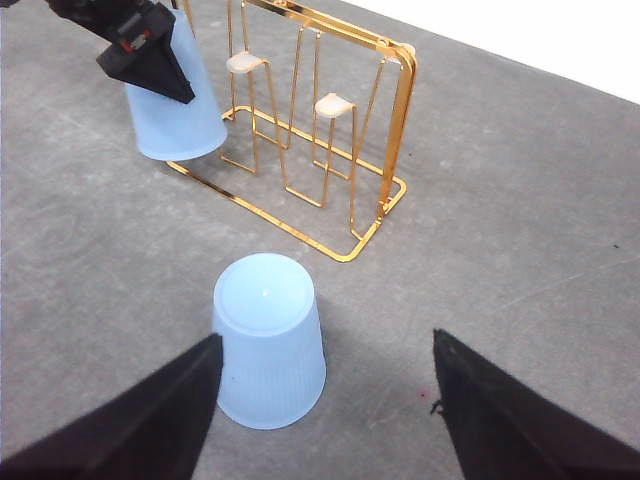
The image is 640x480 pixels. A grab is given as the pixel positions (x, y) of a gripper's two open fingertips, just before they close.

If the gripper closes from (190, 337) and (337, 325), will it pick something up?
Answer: Yes

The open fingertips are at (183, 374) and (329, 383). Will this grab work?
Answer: No

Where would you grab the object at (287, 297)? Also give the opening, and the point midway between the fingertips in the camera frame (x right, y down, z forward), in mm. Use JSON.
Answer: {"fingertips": [[196, 335], [332, 325]], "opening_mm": 80, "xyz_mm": [-38, 55, 270]}

